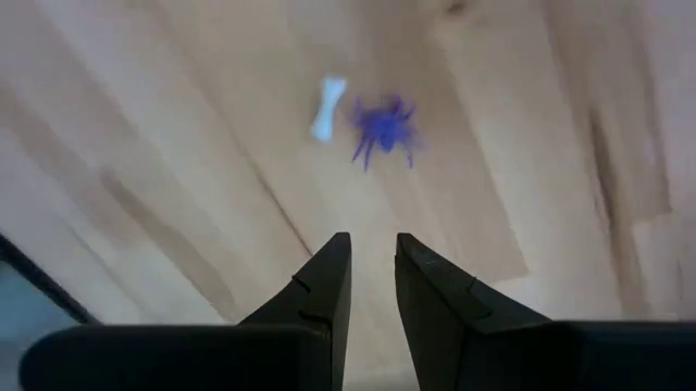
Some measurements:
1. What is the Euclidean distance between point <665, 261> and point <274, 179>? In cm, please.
I'd say 17 centimeters.
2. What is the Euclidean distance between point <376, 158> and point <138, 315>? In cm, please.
I'd say 20 centimeters.
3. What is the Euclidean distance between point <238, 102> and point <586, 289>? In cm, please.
I'd say 18 centimeters.
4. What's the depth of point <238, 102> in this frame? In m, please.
Close to 0.15 meters.
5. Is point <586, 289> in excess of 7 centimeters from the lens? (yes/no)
Yes.
